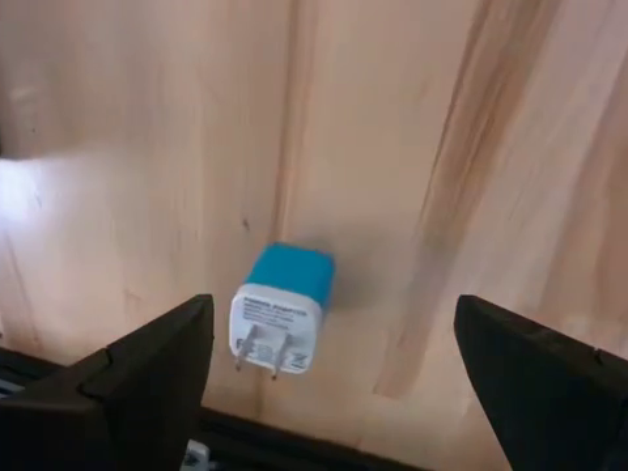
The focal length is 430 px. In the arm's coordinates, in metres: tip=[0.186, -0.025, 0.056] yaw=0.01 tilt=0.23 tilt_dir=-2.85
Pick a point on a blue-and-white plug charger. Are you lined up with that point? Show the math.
Blue-and-white plug charger: pixel (283, 308)
Going straight down, the gripper lands at: (359, 227)
Gap right in the picture ≈ -0.022 m
Gap up in the picture ≈ -0.019 m
Picture right, in the arm's axes = (cos(yaw), sin(yaw)) = (cos(0.01), sin(0.01)) = (1.000, 0.010)
Picture up, in the arm's axes = (-sin(yaw), cos(yaw)) = (-0.010, 1.000)
Move = gap right × picture right + gap up × picture up = -0.022 × (1.000, 0.010) + (-0.019) × (-0.010, 1.000) = (-0.022, -0.019) m
Target = tip + move = (0.186, -0.025) + (-0.022, -0.019) = (0.164, -0.044) m
Length of the move = √((-0.022)² + (-0.019)²) = 0.029 m
Lined up (within 0.02 m)? 0.029 ≥ 0.02, so no
